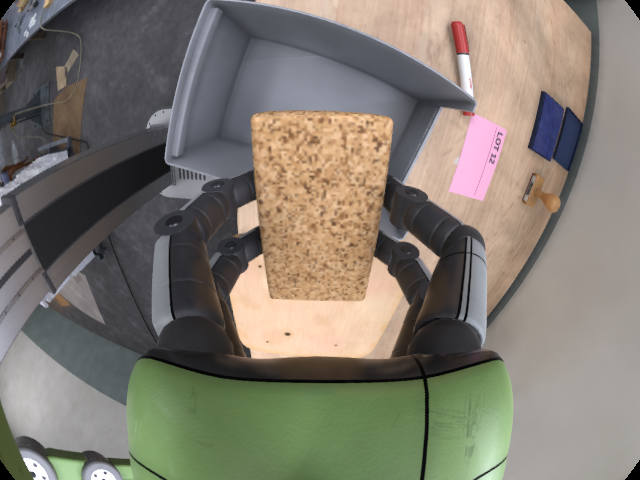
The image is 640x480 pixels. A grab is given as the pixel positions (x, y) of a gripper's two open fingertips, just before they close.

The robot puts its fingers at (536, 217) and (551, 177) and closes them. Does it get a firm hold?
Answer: Yes

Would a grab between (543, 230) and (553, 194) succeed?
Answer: No

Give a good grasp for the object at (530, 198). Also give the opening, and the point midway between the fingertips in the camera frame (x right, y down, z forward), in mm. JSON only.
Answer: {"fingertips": [[545, 180], [546, 214]], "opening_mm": 71, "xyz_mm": [385, -71, 260]}

